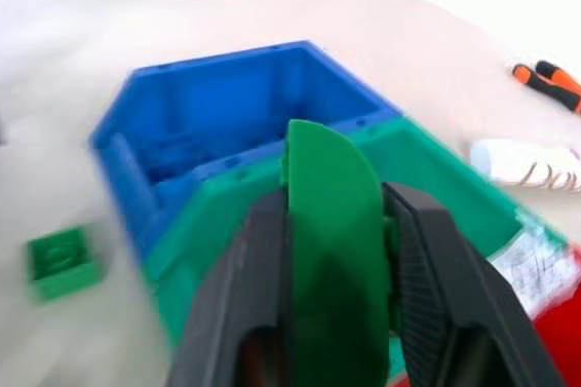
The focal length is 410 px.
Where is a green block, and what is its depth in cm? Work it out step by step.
Position in the image: (62, 267)
Edge pixels: (49, 235), (70, 292)
Apparent size = √((70 - 49)² + (292 - 235)²) = 61 px
True size ≈ 3.3 cm
Depth = focal length · true size / apparent size = 410 · 3.3 / 61 = 22.2 cm
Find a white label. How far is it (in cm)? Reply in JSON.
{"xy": [543, 273], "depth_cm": 19.0}
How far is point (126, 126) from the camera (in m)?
0.274
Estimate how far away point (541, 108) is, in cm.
48.4
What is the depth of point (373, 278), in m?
0.080
